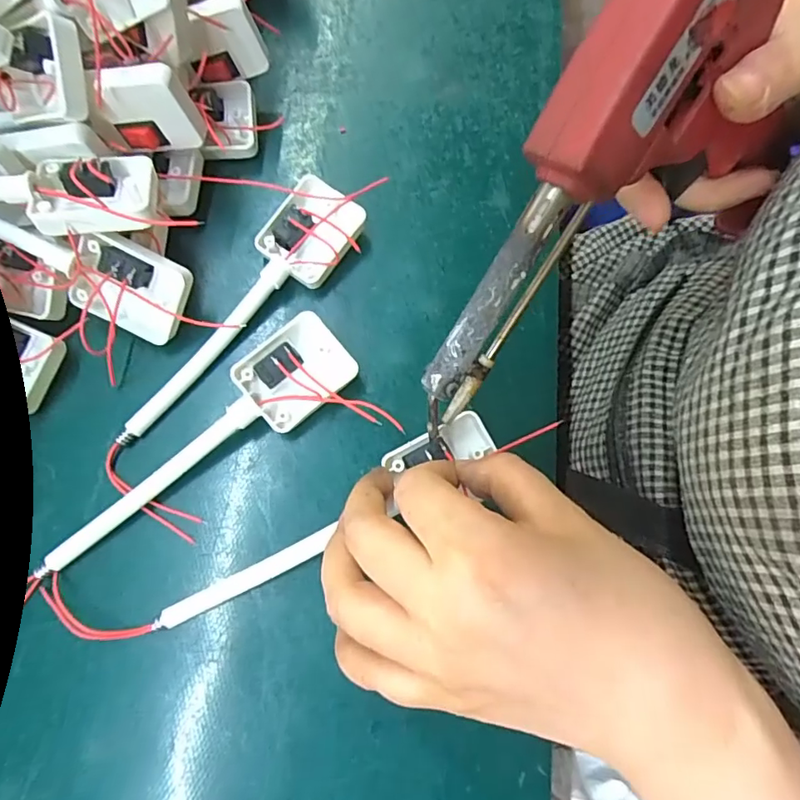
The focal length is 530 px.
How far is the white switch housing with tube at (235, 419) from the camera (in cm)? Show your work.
Edge pixels: (37, 576), (336, 336)
Physical size ~ 16.9 cm
Size in pixels = sqrt((336 - 37)**2 + (576 - 336)**2) = 383 px
Depth = focal length * physical size / size in pixels = 530 * 16.9 / 383 = 23.4 cm
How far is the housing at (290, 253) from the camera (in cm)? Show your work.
Edge pixels: (325, 181), (125, 445)
Physical size ~ 15.8 cm
Size in pixels = sqrt((325 - 125)**2 + (445 - 181)**2) = 331 px
Depth = focal length * physical size / size in pixels = 530 * 15.8 / 331 = 25.3 cm
